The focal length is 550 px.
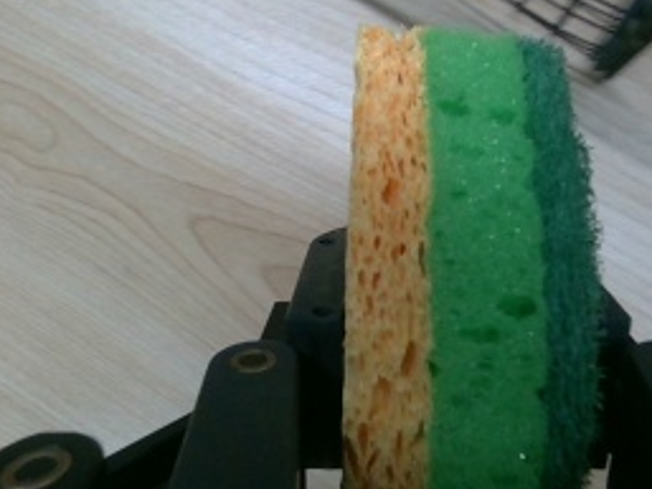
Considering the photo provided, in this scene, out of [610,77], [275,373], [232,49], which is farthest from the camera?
[232,49]

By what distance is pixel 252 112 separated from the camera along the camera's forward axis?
180mm

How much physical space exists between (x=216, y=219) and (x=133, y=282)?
34 mm

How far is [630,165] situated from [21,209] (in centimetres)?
19.6

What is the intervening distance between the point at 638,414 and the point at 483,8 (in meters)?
0.140

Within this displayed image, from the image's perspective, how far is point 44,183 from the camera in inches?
7.54

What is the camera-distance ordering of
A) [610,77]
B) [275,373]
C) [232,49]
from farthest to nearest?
[232,49] > [610,77] > [275,373]

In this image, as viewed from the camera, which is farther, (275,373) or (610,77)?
(610,77)

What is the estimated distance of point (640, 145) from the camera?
158 millimetres

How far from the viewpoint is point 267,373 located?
0.072m

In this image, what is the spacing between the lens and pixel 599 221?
6.32 inches

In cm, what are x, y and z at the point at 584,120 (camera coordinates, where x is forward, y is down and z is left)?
(16.1, -3.8, -8.0)

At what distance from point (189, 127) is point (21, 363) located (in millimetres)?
95

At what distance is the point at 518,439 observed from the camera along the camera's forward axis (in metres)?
0.059

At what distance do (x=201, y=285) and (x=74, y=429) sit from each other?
0.063m

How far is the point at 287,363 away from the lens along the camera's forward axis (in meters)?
0.074

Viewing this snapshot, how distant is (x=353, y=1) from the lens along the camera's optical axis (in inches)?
6.87

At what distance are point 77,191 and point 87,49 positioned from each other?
47mm

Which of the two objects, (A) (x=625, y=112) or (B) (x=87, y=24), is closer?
(A) (x=625, y=112)

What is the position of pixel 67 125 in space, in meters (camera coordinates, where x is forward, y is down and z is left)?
(0.190, -0.039, 0.084)

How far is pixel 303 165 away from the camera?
0.580 ft

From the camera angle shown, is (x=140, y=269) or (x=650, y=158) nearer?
(x=650, y=158)

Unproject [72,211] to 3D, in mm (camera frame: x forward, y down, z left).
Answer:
(190, -11, 82)
